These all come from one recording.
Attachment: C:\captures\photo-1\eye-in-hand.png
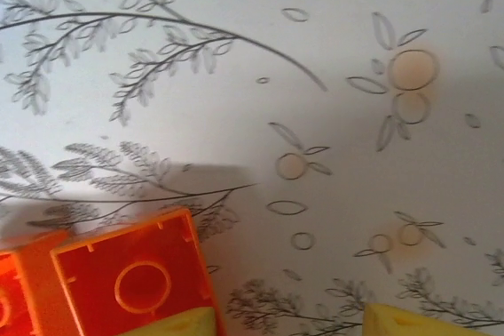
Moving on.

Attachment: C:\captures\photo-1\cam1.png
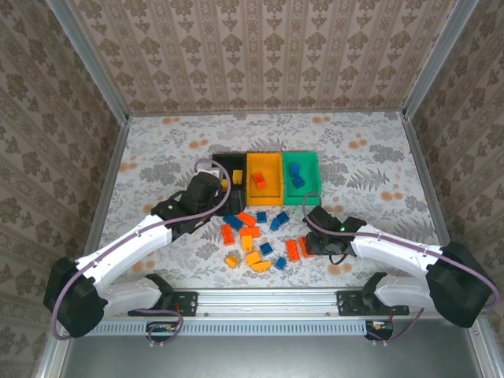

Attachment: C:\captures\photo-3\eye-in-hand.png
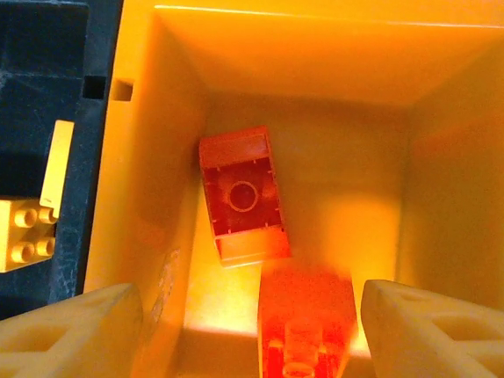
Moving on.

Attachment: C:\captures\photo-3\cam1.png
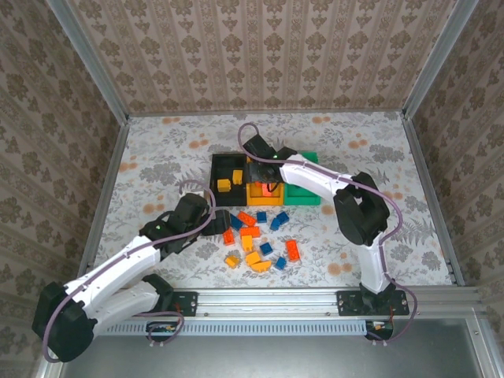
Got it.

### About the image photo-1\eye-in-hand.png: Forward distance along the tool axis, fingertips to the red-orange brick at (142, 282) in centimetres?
1.1 cm

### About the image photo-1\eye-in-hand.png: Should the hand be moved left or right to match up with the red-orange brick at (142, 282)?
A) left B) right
A

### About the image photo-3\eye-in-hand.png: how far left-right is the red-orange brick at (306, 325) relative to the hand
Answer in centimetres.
2.0 cm right

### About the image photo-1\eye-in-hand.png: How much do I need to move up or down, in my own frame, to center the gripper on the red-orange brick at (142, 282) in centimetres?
0.4 cm up

